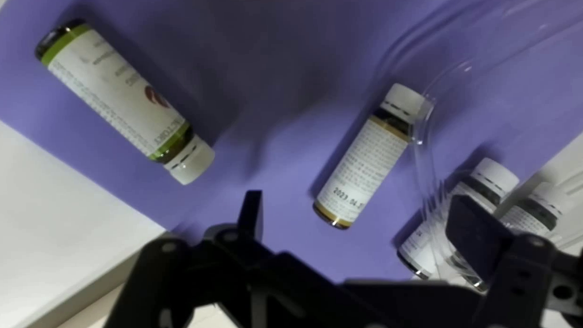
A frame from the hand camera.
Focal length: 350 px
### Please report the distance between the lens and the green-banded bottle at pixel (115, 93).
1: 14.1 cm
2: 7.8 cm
1

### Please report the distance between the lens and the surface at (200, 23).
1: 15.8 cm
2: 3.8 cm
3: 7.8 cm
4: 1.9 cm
1

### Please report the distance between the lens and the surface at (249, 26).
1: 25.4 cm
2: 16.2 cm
2

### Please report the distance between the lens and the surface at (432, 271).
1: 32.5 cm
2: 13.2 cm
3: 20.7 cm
3

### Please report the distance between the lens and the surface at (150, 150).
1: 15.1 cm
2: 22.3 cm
1

